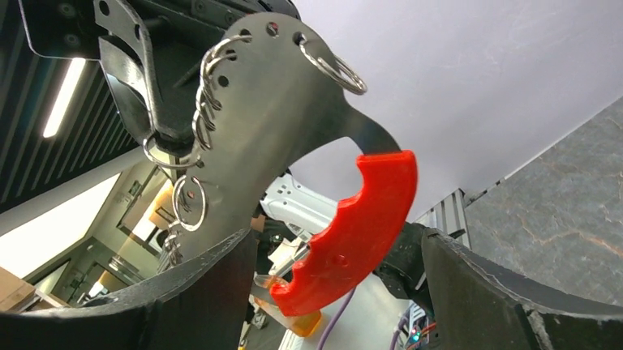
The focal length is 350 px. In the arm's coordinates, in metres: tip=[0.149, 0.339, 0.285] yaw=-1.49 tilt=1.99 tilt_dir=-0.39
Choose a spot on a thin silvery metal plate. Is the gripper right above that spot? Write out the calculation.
Thin silvery metal plate: at (285, 113)
Spot straight below the gripper: (338, 234)
Gap right in the picture ~ 0.021 m (as if seen from straight overhead; perspective puts the point's pixel left of the landing spot)
Gap up in the picture ~ -0.001 m
Picture right, in the arm's axes = (cos(yaw), sin(yaw)) = (cos(-1.49), sin(-1.49)) = (0.081, -0.997)
Picture up, in the arm's axes = (-sin(yaw), cos(yaw)) = (0.997, 0.081)
Move = gap right * picture right + gap up * picture up = 0.021 * (0.081, -0.997) + (-0.001) * (0.997, 0.081) = (0.001, -0.021) m
New position = tip + move = (0.149, 0.339) + (0.001, -0.021) = (0.150, 0.318) m
Length of the move = sqrt(0.001**2 + (-0.021)**2) = 0.021 m
Lined up (within 0.02 m)? 0.021 >= 0.02, so no
